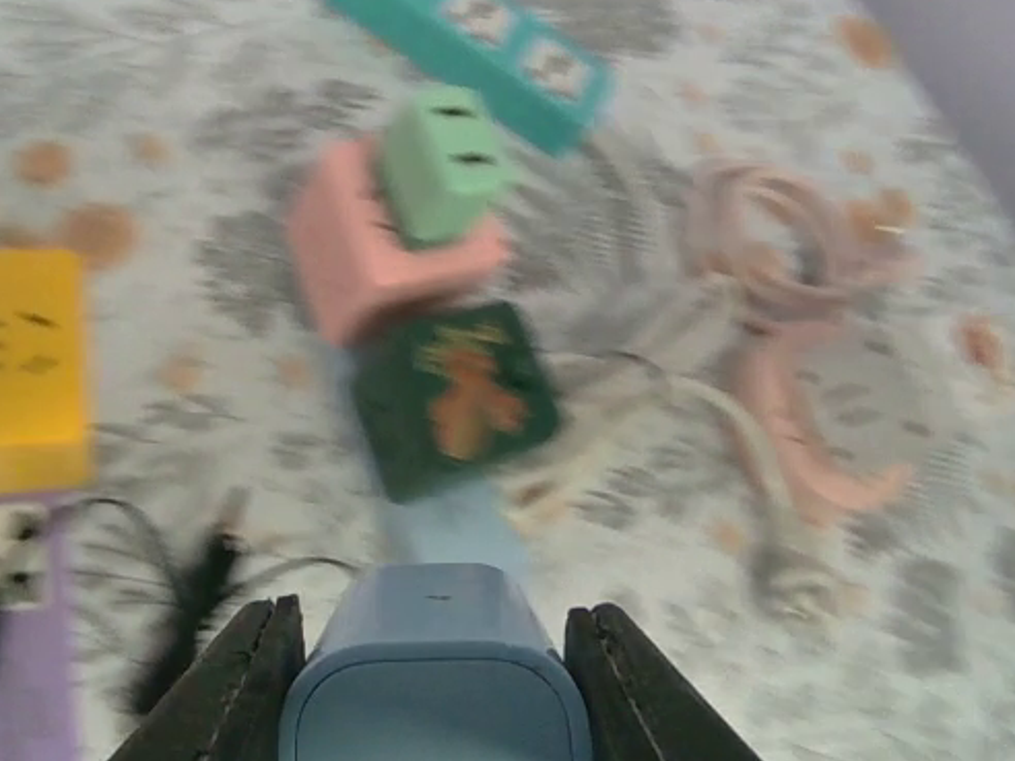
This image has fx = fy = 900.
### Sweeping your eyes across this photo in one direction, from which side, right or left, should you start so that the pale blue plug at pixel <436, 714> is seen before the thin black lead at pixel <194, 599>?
right

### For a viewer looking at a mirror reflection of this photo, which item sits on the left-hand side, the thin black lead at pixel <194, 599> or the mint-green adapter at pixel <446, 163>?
the mint-green adapter

